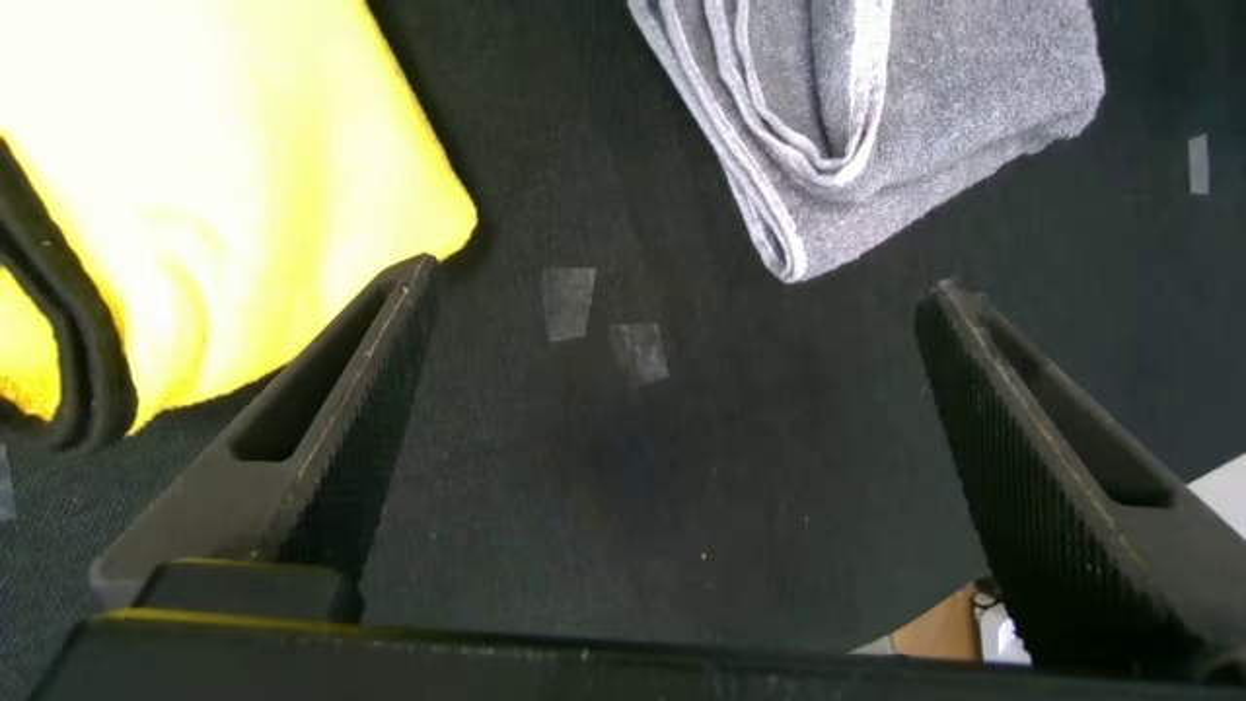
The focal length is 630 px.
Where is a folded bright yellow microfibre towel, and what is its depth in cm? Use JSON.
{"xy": [195, 215], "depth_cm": 16.5}
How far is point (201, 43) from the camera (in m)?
0.164
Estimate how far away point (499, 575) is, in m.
0.250
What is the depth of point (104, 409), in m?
0.156
